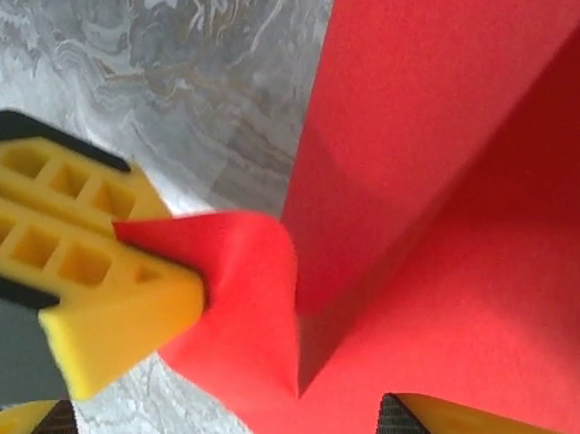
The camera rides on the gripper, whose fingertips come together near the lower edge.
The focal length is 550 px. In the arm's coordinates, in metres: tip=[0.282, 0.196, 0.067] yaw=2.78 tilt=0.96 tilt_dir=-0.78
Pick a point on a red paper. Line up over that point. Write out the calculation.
Red paper: pixel (525, 304)
Going straight down, the gripper lands at: (420, 348)
Offset right in the picture ≈ 0.023 m
Offset up in the picture ≈ 0.015 m
Picture right, in the arm's axes = (cos(yaw), sin(yaw)) = (cos(2.78), sin(2.78)) = (-0.935, 0.354)
Picture up, in the arm's axes = (-sin(yaw), cos(yaw)) = (-0.354, -0.935)
Move = offset right × picture right + offset up × picture up = 0.023 × (-0.935, 0.354) + 0.015 × (-0.354, -0.935) = (-0.027, -0.006) m
Goal = tip + move = (0.282, 0.196) + (-0.027, -0.006) = (0.255, 0.190) m
Length of the move = √((-0.027)² + (-0.006)²) = 0.028 m
Lined up before moving (within 0.02 m)? 0.028 ≥ 0.02, so no
